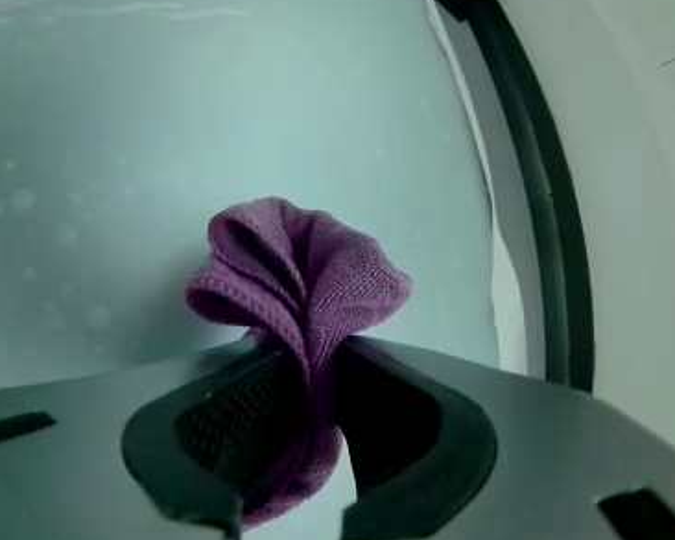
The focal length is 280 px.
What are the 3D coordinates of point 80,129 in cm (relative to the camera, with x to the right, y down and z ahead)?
(-12.1, -5.8, 8.8)

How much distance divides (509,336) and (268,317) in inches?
12.71

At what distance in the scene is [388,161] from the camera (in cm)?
21.7

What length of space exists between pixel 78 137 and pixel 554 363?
939mm

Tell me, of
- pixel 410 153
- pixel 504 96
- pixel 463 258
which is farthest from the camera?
pixel 504 96

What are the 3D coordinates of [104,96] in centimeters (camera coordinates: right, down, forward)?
(-11.6, -7.9, 9.2)

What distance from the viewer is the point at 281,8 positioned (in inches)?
6.14

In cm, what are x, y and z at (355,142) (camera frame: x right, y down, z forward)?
(1.4, -9.5, 19.5)

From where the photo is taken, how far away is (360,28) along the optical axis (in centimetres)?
21.4

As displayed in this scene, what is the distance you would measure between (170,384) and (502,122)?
2.886 ft

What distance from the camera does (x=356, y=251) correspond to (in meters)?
0.108

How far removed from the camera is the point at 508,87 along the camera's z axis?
0.653 m

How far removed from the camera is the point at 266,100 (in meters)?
0.149

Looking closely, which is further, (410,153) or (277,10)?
(410,153)

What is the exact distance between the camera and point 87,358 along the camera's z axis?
0.312 ft

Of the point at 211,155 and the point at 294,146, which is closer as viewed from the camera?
the point at 211,155

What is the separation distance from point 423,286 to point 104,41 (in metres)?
0.278

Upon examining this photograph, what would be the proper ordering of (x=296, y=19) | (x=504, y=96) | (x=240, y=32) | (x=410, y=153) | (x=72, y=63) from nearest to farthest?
(x=72, y=63) → (x=240, y=32) → (x=296, y=19) → (x=410, y=153) → (x=504, y=96)

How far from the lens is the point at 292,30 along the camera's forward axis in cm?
16.2

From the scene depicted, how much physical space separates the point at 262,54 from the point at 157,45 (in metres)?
0.071

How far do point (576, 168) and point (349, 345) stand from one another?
2.896 feet

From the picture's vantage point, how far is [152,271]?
4.46 inches

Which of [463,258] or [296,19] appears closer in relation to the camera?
[296,19]
